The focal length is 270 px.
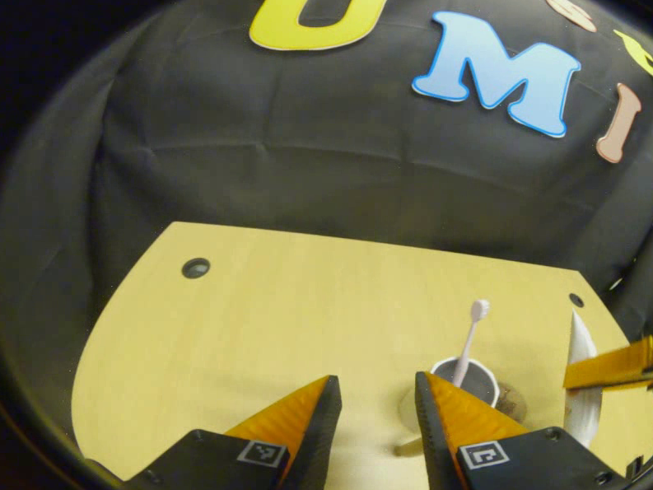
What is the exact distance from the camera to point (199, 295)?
439mm

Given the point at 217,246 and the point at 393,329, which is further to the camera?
the point at 217,246

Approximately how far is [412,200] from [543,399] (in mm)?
587

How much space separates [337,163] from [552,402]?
73.8 centimetres

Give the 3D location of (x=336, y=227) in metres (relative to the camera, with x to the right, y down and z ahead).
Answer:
(0.025, -0.052, 0.700)

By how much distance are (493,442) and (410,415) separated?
0.859ft

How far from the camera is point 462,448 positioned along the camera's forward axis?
0.053 metres

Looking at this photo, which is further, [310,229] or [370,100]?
[310,229]

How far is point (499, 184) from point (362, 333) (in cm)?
54.1

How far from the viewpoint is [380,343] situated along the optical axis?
1.248 ft

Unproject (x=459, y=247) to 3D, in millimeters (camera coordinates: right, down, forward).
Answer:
(375, 3, 682)

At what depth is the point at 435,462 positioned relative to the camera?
2.17 inches

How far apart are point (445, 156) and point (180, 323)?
67.3 centimetres

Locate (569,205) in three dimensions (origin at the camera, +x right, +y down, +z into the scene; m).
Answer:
(0.706, -0.160, 0.528)

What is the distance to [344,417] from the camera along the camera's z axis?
0.269 metres

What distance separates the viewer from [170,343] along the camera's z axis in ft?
1.120

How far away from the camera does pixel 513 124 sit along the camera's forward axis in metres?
0.458

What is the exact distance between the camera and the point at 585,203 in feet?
1.664

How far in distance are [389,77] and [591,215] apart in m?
0.775

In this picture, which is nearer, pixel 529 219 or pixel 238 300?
pixel 238 300

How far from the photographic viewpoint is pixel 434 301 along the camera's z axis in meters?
0.468
